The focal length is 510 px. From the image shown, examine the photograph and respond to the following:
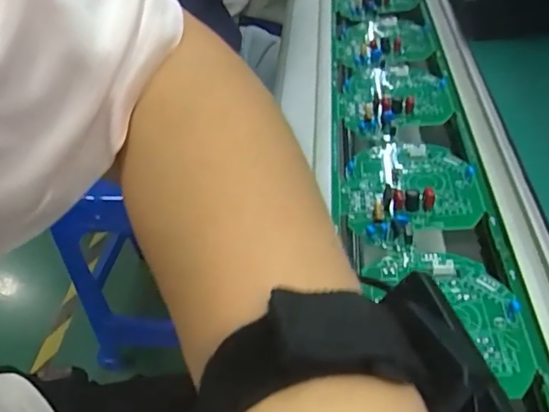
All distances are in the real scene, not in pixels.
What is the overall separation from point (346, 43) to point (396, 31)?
0.183 ft

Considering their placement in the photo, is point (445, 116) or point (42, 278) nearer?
point (445, 116)

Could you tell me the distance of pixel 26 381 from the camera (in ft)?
1.292

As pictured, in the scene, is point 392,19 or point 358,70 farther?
point 392,19

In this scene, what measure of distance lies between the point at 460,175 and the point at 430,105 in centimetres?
8.8

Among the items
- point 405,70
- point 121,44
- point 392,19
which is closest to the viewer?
point 121,44

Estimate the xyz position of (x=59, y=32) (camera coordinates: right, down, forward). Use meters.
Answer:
(-0.068, -0.055, 0.160)

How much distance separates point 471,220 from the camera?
11.80 inches

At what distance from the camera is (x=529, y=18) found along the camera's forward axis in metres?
0.402

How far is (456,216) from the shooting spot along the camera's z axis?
0.996 ft

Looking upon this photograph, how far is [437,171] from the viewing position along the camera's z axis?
33.8 centimetres

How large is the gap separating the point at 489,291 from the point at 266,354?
0.176 metres

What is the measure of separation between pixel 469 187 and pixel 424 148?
0.046 meters

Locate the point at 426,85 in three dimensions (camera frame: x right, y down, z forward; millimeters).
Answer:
(124, -99, 415)

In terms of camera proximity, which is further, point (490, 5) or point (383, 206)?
point (490, 5)

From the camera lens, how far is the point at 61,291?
118.6cm

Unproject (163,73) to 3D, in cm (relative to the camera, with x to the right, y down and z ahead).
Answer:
(-4.1, -5.0, 19.1)

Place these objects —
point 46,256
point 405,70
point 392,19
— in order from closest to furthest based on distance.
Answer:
point 405,70 → point 392,19 → point 46,256

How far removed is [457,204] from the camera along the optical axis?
31.1 cm

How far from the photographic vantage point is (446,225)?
0.302 metres

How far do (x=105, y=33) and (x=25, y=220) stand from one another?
84mm

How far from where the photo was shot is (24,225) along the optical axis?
0.678 feet

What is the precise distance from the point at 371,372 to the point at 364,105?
30.6 centimetres
